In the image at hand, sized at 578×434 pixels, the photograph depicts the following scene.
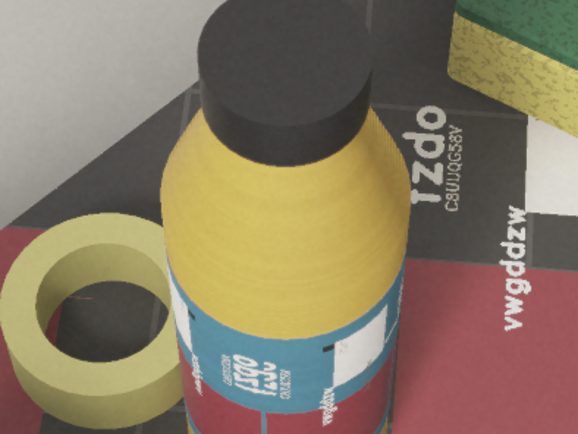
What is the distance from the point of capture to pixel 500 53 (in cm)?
47.0

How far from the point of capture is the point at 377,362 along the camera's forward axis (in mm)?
384

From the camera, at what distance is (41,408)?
1.462 ft

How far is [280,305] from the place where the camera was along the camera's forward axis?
342 millimetres

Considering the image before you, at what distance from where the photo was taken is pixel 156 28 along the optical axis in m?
0.460

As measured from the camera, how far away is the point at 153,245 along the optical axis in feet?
1.464

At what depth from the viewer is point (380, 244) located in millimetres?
343

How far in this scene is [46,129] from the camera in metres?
0.454

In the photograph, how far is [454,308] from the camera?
459 millimetres
